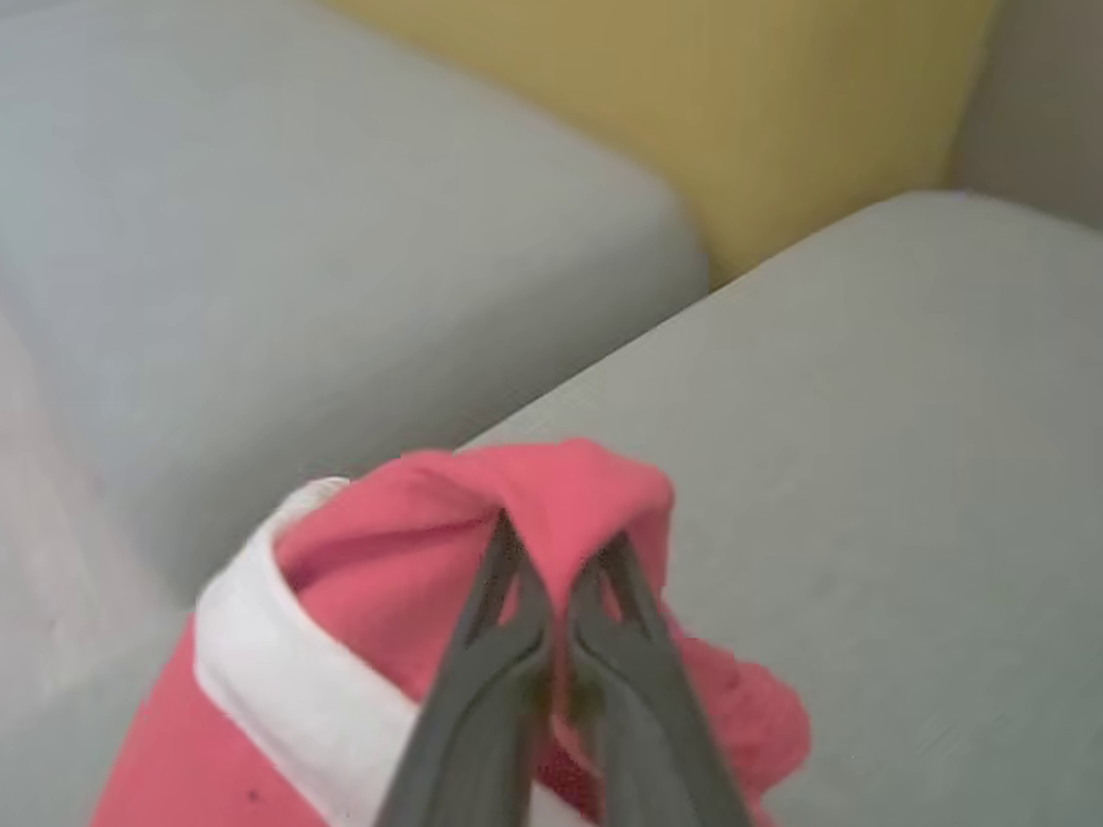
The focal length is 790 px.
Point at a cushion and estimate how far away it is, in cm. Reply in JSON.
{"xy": [323, 254], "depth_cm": 67.1}
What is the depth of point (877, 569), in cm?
40.4
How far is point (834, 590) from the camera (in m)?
0.40
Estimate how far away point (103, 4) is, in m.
1.16
